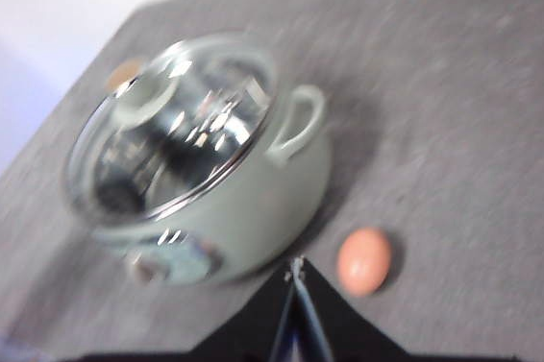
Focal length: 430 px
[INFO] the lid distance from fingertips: 42.9 centimetres
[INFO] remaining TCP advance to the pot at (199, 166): 39.9 centimetres
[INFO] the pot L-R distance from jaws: left 12.0 centimetres
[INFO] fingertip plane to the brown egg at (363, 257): 19.8 centimetres
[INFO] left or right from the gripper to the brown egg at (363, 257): right
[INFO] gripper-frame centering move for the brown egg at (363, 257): right 5.7 centimetres; down 11.2 centimetres
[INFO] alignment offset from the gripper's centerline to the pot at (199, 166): left 12.0 centimetres; down 10.0 centimetres
